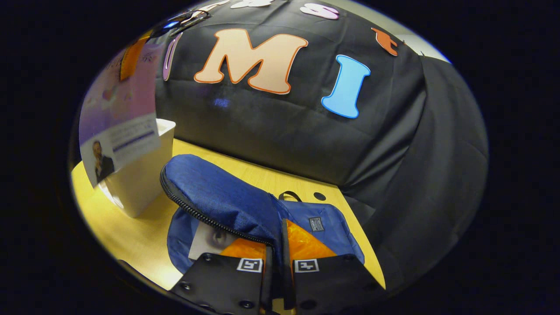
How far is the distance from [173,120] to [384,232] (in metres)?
1.335

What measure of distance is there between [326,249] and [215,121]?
0.572m

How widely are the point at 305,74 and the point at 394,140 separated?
521 mm

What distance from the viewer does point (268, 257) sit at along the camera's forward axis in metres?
0.072

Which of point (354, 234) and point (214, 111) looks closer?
point (354, 234)

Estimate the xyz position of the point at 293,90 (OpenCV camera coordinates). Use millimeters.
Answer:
(45, -288, 439)

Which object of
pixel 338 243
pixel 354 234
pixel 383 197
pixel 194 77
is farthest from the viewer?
pixel 383 197

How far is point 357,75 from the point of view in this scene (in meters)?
0.390

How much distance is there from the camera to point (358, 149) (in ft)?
1.754

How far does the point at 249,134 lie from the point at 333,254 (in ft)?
1.694

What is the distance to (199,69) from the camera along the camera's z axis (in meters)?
0.365

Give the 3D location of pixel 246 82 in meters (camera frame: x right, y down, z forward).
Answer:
(-0.124, -0.325, 0.421)

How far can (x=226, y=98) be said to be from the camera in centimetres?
45.2

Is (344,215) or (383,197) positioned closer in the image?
(344,215)

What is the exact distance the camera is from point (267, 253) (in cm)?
7.7

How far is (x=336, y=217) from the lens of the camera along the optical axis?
315 mm

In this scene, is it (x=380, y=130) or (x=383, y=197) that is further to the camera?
(x=383, y=197)

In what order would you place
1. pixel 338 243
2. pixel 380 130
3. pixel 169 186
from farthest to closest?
pixel 380 130, pixel 338 243, pixel 169 186

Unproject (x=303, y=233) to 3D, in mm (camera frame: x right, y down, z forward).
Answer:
(20, 73, 107)

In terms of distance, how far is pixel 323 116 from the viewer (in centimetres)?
48.2

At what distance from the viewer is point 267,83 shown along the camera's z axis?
425mm

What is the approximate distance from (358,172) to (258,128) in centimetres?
49.5

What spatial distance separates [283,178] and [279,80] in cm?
42.6
